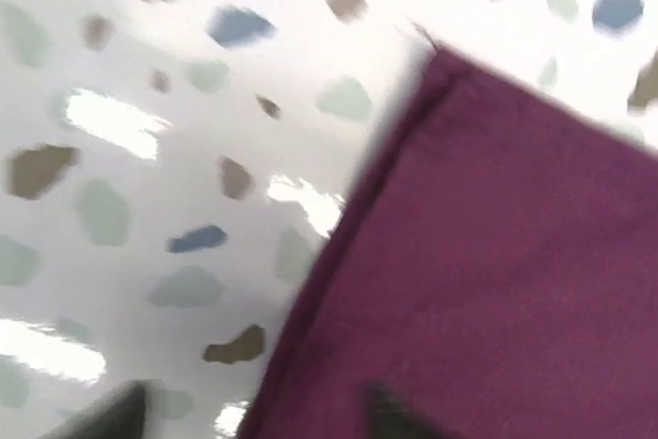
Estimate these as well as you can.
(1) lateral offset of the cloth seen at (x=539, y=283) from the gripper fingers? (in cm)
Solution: To line the gripper up with the cloth seen at (x=539, y=283), it needs to move 8.6 centimetres to the right.
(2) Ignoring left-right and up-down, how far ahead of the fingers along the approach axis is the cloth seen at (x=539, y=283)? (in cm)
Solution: Along the tool axis, the cloth seen at (x=539, y=283) sits beyond the tool tip by 3.9 centimetres.
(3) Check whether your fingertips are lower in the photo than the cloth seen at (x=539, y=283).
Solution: Yes.
